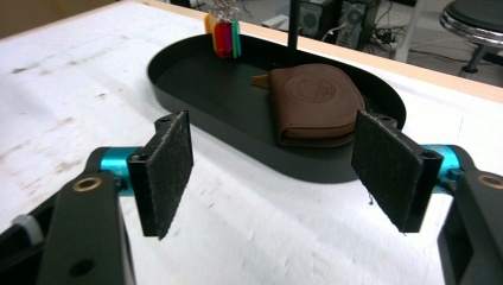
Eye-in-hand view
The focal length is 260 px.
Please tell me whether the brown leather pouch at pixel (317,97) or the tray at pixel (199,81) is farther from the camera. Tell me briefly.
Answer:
The farther one is the tray.
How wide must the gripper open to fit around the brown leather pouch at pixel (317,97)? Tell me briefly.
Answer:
The brown leather pouch at pixel (317,97): about 8.3cm.
